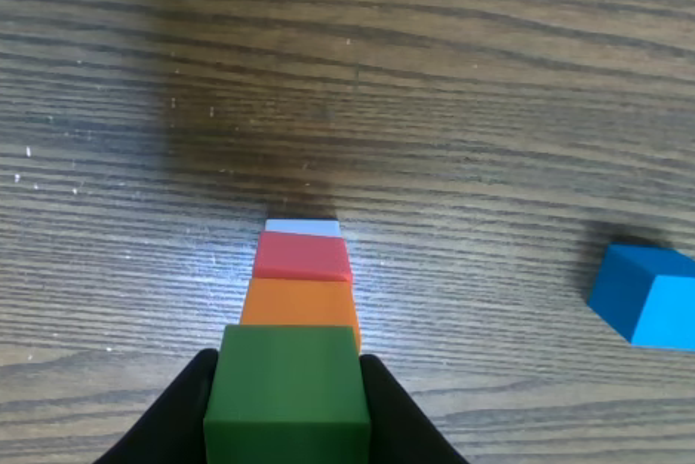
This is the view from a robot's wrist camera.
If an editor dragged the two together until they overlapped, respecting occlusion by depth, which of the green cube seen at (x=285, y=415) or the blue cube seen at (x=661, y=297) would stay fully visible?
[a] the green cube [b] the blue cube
[a] the green cube
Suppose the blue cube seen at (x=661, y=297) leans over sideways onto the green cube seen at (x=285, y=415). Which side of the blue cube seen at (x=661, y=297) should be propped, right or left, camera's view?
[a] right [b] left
[b] left
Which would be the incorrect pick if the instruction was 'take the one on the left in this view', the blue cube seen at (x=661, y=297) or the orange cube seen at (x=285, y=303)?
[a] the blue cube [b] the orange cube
[a] the blue cube
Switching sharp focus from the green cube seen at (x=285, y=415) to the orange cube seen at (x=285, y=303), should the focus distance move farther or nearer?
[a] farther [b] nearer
[a] farther
